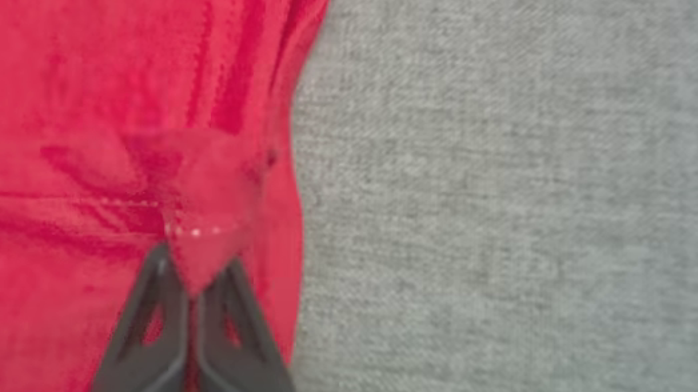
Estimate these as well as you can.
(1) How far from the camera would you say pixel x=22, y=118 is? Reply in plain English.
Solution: Around 11.2 cm.
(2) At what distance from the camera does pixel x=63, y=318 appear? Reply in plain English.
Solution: It's roughly 10.0 cm from the lens.
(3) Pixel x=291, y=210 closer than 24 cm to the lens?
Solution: yes
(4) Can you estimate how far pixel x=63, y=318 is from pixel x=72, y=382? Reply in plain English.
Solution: My estimate is 1.1 cm.
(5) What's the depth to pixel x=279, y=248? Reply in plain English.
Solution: Depth: 10.7 cm.
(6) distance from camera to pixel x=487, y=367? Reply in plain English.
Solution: 10.6 cm from the camera.
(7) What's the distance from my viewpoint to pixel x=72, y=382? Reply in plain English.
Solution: 9.6 cm.
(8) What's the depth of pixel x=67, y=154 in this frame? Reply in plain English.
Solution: 10.7 cm, roughly.
